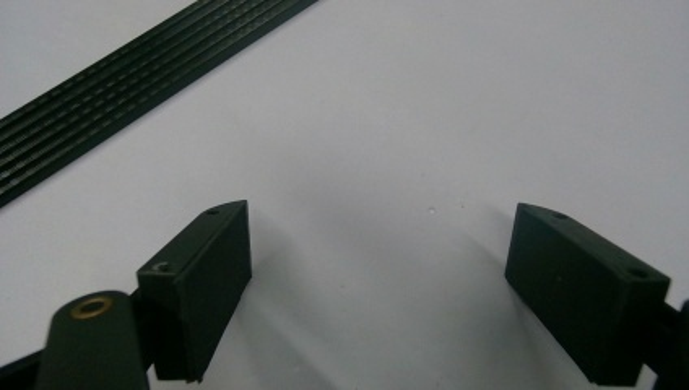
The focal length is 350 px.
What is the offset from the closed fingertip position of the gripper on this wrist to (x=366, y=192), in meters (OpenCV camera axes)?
(-0.001, -0.007, 0.006)

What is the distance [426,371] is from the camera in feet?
0.305

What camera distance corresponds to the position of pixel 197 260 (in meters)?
0.065

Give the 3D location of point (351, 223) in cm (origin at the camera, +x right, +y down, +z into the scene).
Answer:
(0.3, 0.9, 11.3)

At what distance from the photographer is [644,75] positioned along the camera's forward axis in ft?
0.478

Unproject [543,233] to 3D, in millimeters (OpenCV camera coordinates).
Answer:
(43, 8, 77)

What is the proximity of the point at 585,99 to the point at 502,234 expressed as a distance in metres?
0.073

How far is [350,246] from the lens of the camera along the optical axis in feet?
0.358

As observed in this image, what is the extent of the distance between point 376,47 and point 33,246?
14.3 centimetres

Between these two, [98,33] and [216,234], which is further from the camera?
[98,33]

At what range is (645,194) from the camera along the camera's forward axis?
11.9 centimetres

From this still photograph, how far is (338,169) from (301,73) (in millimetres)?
49

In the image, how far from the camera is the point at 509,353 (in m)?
0.095

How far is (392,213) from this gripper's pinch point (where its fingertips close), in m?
0.007

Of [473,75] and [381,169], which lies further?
[473,75]

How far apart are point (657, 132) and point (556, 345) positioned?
0.309 ft

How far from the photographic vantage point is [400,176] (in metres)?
0.121

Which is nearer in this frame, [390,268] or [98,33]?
[390,268]

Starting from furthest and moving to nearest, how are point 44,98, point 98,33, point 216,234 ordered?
point 98,33
point 44,98
point 216,234

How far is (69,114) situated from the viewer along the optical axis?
12.9 centimetres

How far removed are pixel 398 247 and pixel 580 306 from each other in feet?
0.166

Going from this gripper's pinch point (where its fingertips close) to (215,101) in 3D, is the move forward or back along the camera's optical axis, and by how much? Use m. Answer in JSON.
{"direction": "forward", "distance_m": 0.024}

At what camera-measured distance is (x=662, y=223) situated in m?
0.114

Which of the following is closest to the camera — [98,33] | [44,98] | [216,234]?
[216,234]

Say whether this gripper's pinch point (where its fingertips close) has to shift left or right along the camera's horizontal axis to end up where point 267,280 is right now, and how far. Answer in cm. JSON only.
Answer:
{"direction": "left", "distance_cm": 3.1}

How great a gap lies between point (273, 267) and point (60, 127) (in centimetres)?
9.6

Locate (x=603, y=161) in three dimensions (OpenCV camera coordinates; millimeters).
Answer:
(92, -12, 125)
